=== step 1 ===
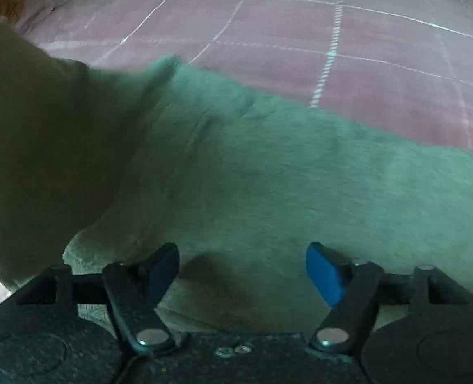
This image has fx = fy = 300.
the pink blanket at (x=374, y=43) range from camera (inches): 12.4
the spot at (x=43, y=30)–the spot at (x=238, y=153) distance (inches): 25.5
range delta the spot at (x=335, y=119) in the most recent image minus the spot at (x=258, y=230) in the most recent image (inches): 1.5
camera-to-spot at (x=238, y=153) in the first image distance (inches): 8.2
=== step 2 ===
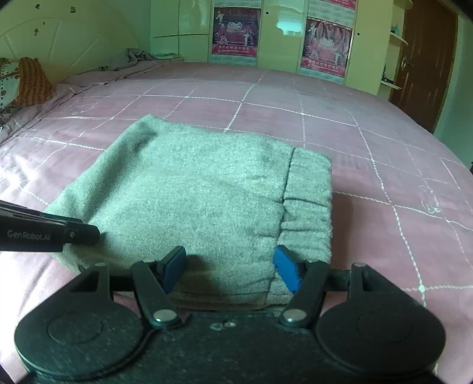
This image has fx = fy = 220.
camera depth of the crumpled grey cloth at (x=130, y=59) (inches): 40.5
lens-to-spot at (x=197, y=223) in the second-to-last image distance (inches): 7.2
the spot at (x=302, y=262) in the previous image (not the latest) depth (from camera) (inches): 6.4
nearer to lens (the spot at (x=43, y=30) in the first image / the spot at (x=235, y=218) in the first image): spot at (x=235, y=218) in the first image
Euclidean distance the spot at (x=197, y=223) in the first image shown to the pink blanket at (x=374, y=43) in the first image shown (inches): 12.1
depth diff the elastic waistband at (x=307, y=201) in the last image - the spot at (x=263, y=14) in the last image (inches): -42.6
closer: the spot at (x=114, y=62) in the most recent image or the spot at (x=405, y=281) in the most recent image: spot at (x=405, y=281) in the most recent image
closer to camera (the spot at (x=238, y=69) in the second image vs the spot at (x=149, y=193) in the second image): spot at (x=149, y=193) in the second image
